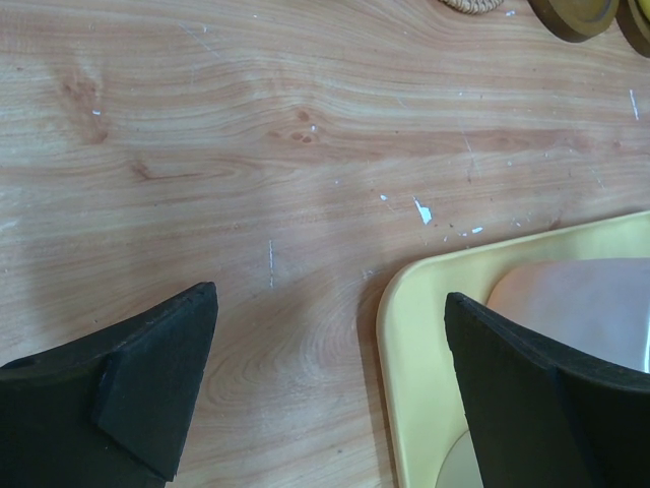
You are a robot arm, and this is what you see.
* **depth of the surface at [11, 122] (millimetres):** 139
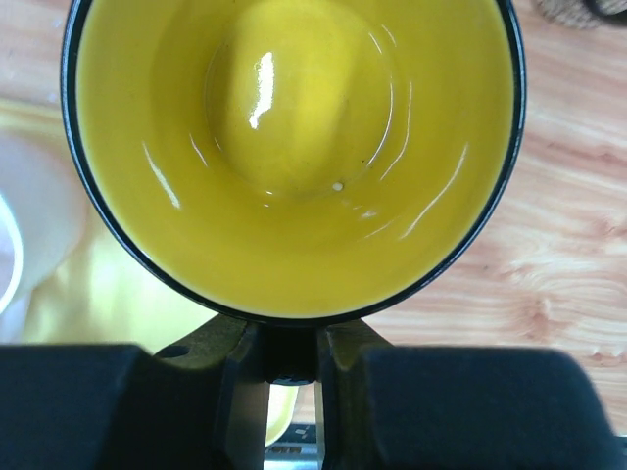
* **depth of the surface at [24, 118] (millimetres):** 217
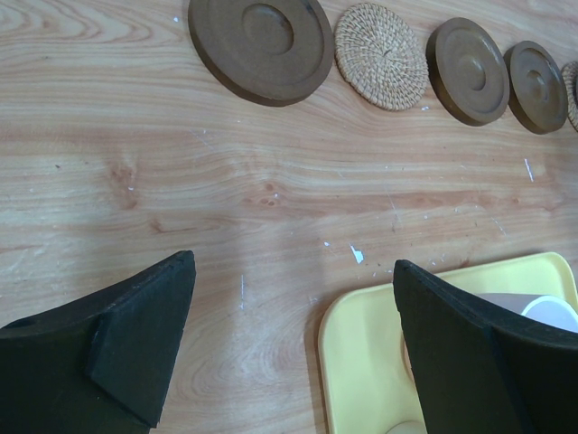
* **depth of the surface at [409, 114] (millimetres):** 314
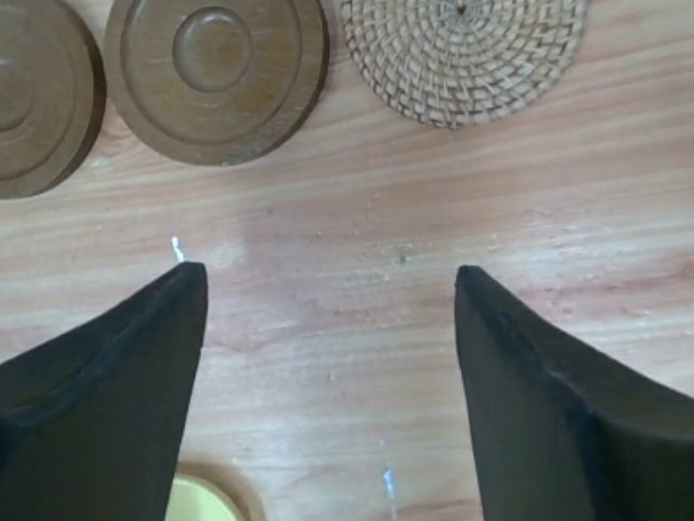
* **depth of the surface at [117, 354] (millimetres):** 96
